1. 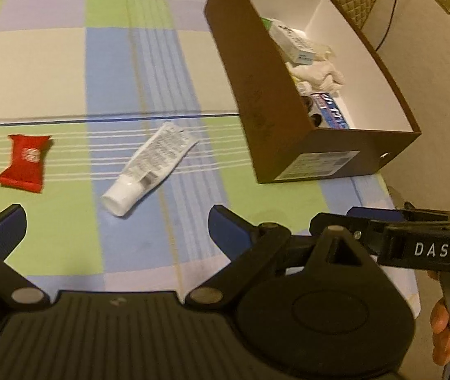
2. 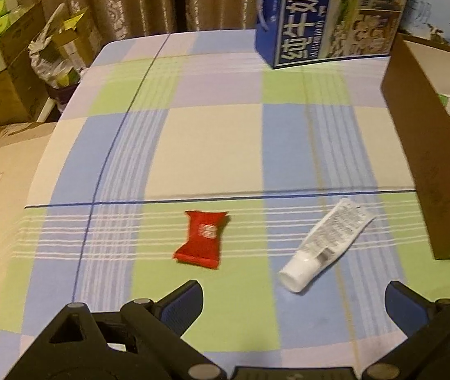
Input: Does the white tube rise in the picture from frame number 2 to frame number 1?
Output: Yes
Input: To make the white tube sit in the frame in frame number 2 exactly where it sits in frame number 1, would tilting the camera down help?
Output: Yes
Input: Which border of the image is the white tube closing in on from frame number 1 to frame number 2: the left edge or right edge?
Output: Right edge
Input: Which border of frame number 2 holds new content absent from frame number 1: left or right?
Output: Left
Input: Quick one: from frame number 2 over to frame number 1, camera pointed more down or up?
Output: Down
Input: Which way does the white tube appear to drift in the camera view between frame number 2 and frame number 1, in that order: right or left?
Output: Left
